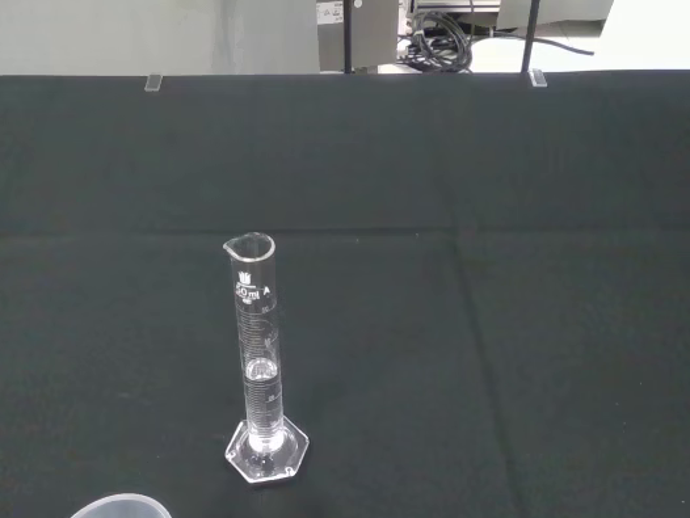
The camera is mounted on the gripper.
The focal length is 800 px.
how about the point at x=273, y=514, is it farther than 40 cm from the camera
Yes.
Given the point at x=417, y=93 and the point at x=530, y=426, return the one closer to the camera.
It looks like the point at x=530, y=426 is nearer.
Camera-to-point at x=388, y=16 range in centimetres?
Its depth is about 233.2 cm.
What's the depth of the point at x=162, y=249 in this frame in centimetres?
77.8 cm.
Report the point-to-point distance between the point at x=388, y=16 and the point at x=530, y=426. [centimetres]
I'd say 189.9 cm.
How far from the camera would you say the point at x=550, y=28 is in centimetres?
Maybe 268.6 cm.
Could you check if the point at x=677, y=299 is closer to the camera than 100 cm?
Yes.
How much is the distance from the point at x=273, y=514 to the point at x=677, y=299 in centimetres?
42.1 cm or so.
